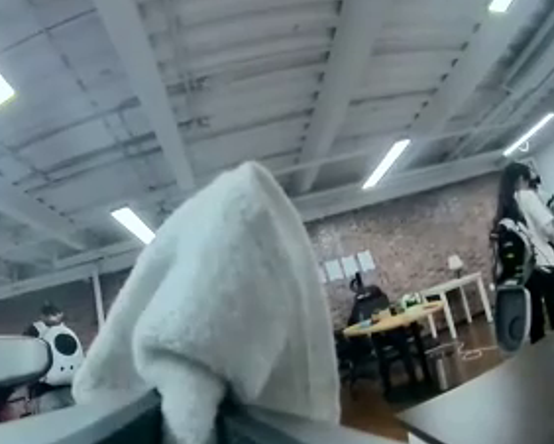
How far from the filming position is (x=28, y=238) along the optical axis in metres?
3.141

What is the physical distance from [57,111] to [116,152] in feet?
2.777

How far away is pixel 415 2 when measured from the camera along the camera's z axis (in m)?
2.256

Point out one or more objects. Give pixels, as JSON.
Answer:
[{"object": "cloth", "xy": [230, 270]}]

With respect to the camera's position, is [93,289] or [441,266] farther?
[441,266]

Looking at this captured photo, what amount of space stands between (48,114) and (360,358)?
4.020 m

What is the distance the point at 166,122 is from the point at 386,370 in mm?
3072

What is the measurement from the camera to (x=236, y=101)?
107.73 inches

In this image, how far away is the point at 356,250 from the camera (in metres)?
4.910

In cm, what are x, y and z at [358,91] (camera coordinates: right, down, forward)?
(92.7, -141.6, 323.4)

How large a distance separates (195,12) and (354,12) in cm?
113.1

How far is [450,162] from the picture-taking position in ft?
16.948

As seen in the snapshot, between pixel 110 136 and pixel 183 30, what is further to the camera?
pixel 110 136

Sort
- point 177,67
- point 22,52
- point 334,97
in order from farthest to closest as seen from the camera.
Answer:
point 334,97 > point 177,67 > point 22,52

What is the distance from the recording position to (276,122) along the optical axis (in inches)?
129.20

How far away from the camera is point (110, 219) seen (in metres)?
3.853

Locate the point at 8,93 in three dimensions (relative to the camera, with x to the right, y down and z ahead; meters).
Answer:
(-1.331, -0.721, 1.081)

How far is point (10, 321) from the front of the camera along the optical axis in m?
3.582
